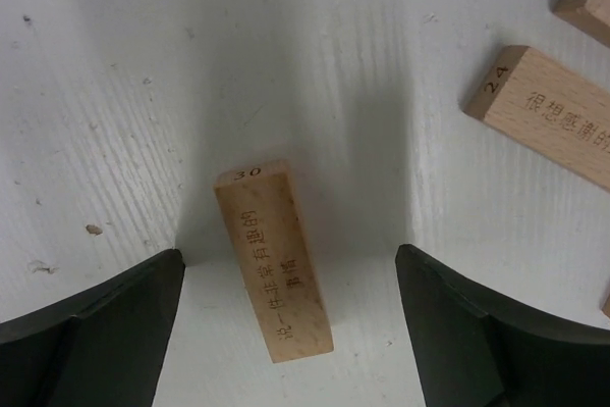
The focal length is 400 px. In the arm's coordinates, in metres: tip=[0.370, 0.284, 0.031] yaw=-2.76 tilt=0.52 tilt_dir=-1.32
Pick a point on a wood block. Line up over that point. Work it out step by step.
Wood block: pixel (255, 195)
Going straight down, the gripper lands at: (289, 255)
Gap right in the picture ≈ -0.010 m
Gap up in the picture ≈ 0.028 m
Picture right, in the arm's axes = (cos(yaw), sin(yaw)) = (cos(-2.76), sin(-2.76)) = (-0.928, -0.372)
Picture up, in the arm's axes = (-sin(yaw), cos(yaw)) = (0.372, -0.928)
Move = gap right × picture right + gap up × picture up = -0.010 × (-0.928, -0.372) + 0.028 × (0.372, -0.928) = (0.020, -0.022) m
New position = tip + move = (0.370, 0.284) + (0.020, -0.022) = (0.390, 0.262) m
Length of the move = √(0.020² + (-0.022)²) = 0.030 m
Lined up already (within 0.02 m)? 0.030 ≥ 0.02, so no
